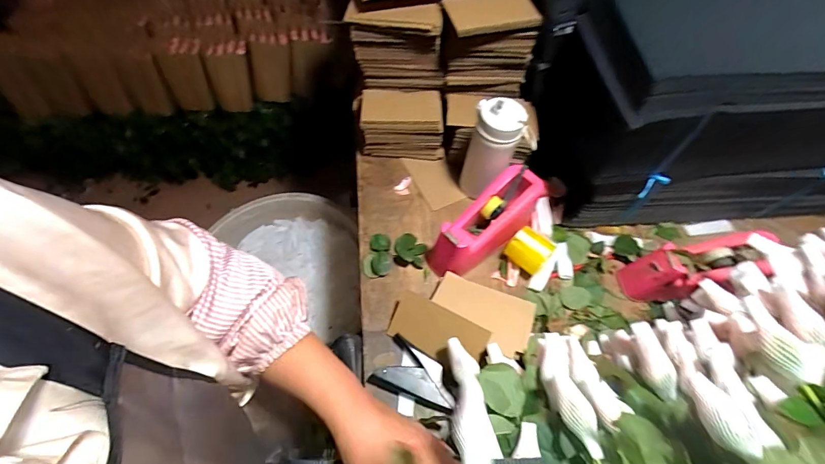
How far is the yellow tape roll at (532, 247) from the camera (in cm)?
61.6
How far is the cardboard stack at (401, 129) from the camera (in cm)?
72.5
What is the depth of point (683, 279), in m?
0.540
